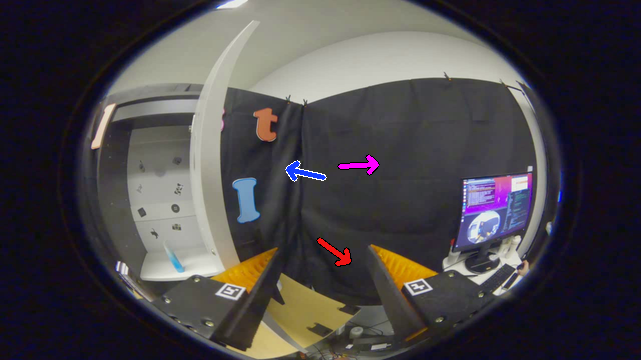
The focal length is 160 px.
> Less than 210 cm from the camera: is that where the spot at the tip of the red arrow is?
Yes.
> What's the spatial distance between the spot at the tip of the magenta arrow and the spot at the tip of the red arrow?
Around 76.4 cm.
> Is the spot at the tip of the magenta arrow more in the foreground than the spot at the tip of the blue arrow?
Yes.
